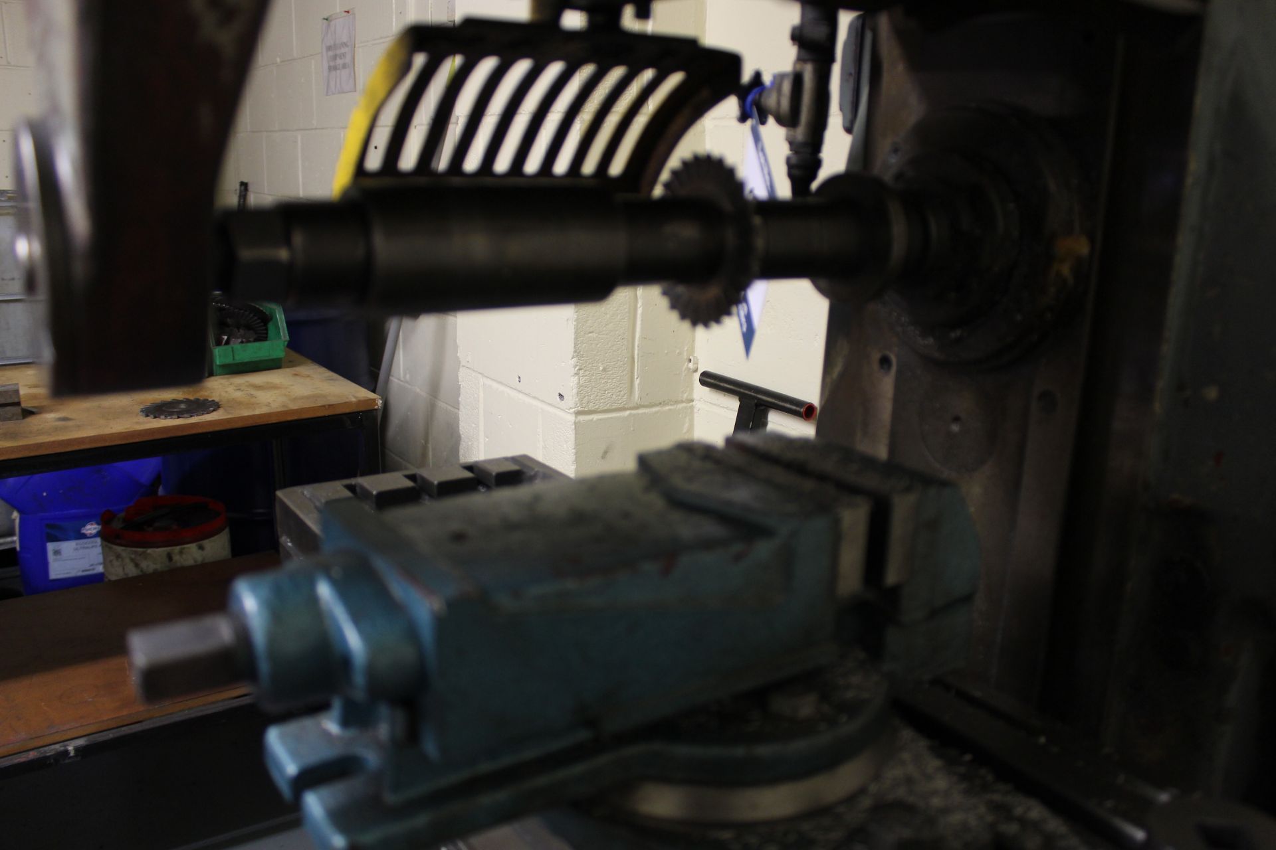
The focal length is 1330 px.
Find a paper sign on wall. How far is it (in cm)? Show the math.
Position in the image: (338, 52)
Edge pixels: (338, 93), (339, 13)
Apparent size = √((339 - 338)² + (93 - 13)²) = 80 px
Physical size ≈ 26.6 cm
Depth = focal length × physical size / apparent size = 1330 × 26.6 / 80 = 442.2 cm
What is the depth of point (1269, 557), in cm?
178.4
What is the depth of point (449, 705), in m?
1.531
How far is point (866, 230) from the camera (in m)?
1.748
